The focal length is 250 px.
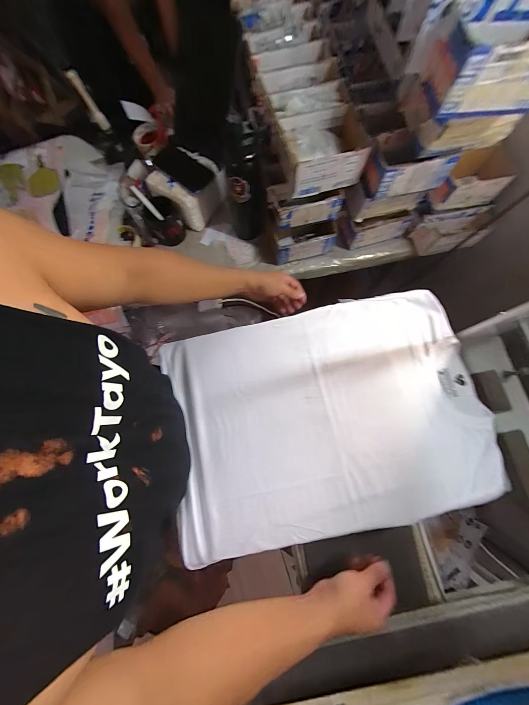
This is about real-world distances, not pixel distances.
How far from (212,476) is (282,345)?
0.279 meters

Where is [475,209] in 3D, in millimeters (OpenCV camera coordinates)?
(538, -363, 625)

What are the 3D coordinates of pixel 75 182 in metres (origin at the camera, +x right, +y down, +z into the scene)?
(-0.501, -0.451, 0.650)

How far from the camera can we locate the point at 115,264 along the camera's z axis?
31.8 centimetres

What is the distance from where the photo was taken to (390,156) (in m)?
0.502

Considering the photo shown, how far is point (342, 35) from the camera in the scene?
551mm

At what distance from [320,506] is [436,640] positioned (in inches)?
9.83

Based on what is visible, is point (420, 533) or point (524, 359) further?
point (524, 359)

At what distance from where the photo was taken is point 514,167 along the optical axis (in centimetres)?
56.8

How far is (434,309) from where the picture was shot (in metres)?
0.511

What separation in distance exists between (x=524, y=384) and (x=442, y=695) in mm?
575

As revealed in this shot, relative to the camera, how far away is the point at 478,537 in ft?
2.670

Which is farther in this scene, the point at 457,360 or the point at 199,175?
the point at 199,175

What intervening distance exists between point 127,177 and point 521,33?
87.7 centimetres

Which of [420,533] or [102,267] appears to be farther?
[420,533]

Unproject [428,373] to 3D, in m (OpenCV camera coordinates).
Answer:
(0.323, 0.041, 0.482)

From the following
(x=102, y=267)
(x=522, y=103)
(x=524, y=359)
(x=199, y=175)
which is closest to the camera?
(x=102, y=267)

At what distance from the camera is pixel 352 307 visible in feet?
1.667

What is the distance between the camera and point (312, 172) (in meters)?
0.496

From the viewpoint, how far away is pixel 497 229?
0.598 meters

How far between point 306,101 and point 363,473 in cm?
76.2

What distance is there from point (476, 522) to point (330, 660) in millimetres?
760

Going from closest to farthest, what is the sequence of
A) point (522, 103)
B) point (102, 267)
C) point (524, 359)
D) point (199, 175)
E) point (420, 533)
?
1. point (102, 267)
2. point (522, 103)
3. point (420, 533)
4. point (524, 359)
5. point (199, 175)
